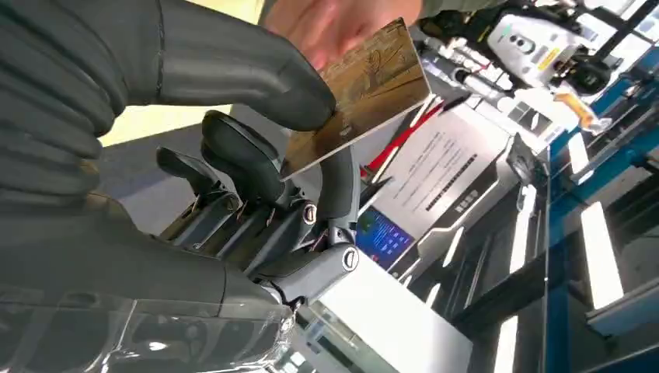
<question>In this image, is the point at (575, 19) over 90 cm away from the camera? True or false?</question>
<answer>true</answer>
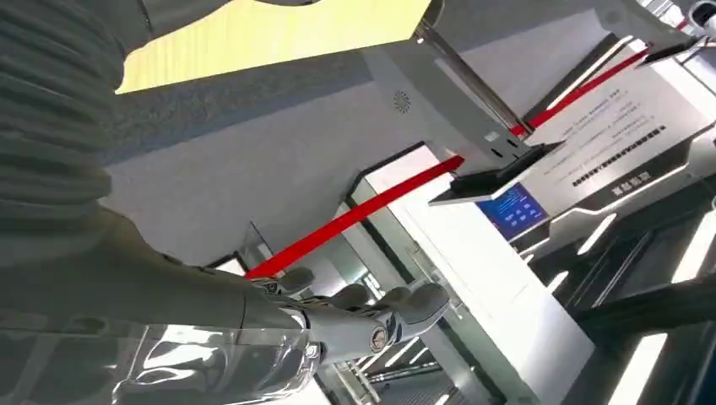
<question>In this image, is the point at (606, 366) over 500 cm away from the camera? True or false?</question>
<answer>false</answer>
